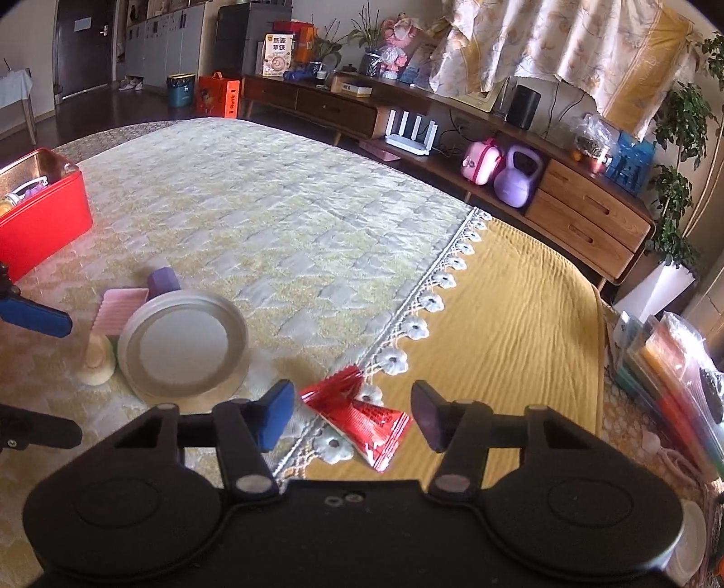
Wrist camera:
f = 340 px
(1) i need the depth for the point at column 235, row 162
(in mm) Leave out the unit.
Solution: 388
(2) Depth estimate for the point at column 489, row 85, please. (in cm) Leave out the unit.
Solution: 122.6
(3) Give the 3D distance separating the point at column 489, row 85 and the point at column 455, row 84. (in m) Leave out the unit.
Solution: 0.188
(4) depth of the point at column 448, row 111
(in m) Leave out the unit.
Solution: 1.508
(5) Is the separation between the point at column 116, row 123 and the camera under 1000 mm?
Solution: No
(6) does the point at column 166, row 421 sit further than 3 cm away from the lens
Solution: Yes
